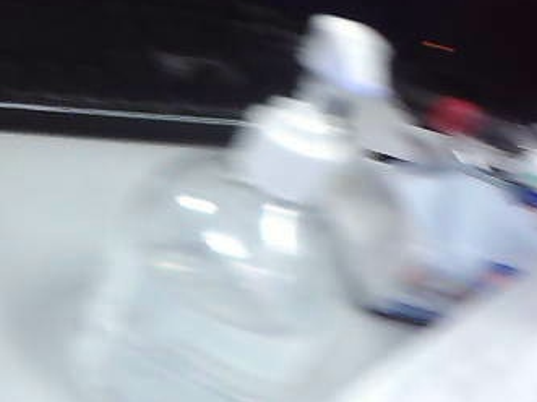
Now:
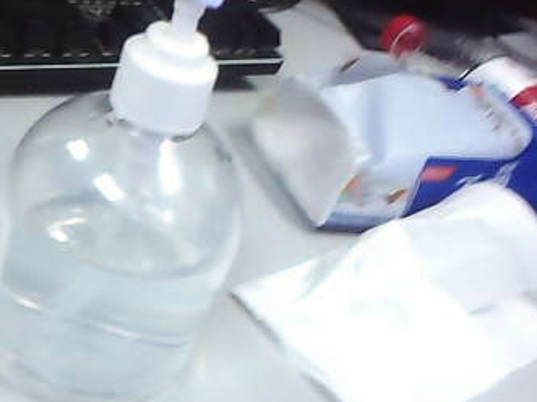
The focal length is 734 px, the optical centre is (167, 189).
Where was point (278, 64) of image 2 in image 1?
hidden
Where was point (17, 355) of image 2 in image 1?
[108, 387]
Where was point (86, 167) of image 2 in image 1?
[201, 225]
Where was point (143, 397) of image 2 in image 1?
out of view
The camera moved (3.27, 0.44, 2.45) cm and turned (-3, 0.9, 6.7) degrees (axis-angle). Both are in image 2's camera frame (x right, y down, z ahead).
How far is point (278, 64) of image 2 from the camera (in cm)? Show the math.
In image 1: hidden, so can't triangulate
Depth ≈ 50.3 cm
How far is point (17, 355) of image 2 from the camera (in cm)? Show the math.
In image 1: (108, 387)
Lens distortion: small
Corrected for the turn = (108, 387) rotated by (3, -0.9, -6.7) degrees = (118, 353)
Disparity in x = 118 − 17 = 101 px
Pixels from centre = 118 − 167 = -49 px
Depth = (focal length × move right − pixels from centre × move ahead) ÷ disparity = (734 × 3.27 − (-49) × 2.45) ÷ 101 = (2400.18 − (-120.05)) ÷ 101 = 2520.23 ÷ 101 = 25.0 cm
